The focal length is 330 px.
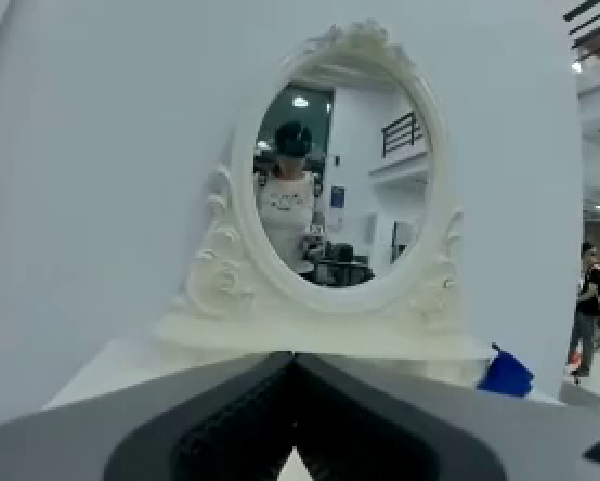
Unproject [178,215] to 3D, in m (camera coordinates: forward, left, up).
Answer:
(0.701, 0.270, 0.052)

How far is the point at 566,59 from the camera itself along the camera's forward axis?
933 mm

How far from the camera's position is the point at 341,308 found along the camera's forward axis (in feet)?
2.449

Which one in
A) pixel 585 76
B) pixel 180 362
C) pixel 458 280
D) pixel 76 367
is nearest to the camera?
pixel 180 362

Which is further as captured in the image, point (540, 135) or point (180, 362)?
point (540, 135)

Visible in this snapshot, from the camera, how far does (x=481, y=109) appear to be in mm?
826

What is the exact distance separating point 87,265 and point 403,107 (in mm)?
866

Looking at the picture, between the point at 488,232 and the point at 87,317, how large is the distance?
40.73 inches

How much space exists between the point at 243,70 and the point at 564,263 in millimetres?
1141

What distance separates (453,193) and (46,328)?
106.0 cm

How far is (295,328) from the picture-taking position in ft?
2.335

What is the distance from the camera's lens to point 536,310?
0.892 metres

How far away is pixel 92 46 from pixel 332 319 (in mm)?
885

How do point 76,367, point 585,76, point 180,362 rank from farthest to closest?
point 585,76
point 76,367
point 180,362

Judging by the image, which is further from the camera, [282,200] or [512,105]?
[512,105]

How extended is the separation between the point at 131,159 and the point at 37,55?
0.404 meters

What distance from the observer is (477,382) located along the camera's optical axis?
69.3 centimetres

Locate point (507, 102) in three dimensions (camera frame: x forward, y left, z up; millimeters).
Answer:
(850, -642, 405)

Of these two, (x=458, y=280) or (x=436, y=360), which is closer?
(x=436, y=360)

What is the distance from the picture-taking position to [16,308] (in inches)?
25.28

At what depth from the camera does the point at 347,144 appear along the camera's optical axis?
0.769m

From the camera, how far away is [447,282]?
0.798 m

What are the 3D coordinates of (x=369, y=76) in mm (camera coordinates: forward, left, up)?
(760, -180, 414)
